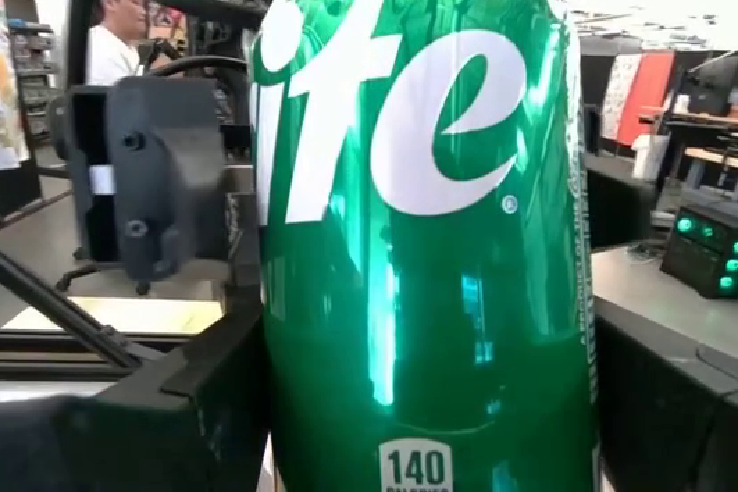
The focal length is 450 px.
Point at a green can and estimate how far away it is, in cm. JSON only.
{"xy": [416, 91], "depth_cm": 7.0}
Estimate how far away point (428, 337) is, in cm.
7.0
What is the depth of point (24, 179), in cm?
310.6
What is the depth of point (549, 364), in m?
0.073
